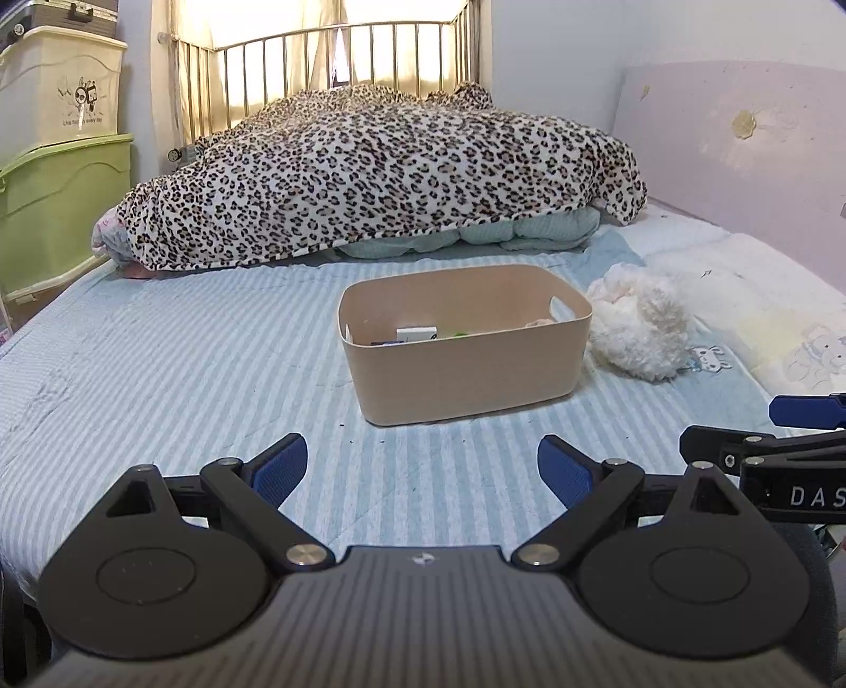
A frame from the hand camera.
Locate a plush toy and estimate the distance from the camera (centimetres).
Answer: 637,330, 47.8 cm
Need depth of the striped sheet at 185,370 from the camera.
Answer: About 53.7 cm
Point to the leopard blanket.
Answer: 381,174
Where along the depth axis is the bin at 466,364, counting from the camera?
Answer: About 40.5 cm
